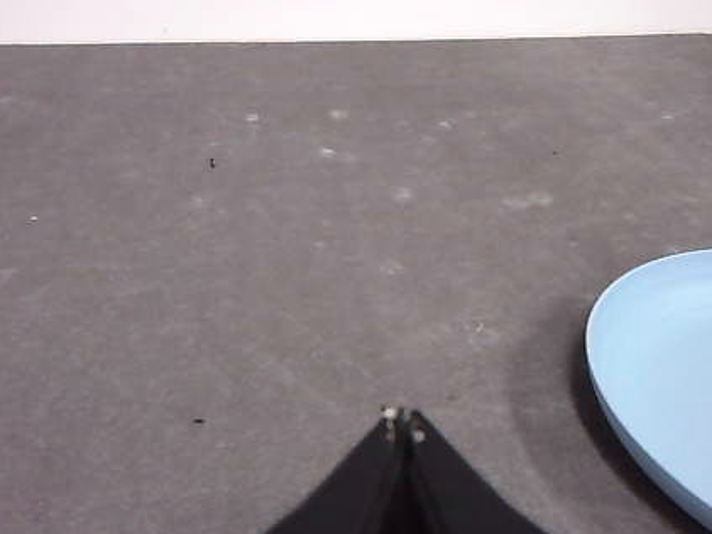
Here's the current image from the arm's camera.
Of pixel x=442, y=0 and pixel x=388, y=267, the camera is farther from pixel x=442, y=0.
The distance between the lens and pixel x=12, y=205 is 17.9 inches.
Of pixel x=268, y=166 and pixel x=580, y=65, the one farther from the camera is pixel x=580, y=65.
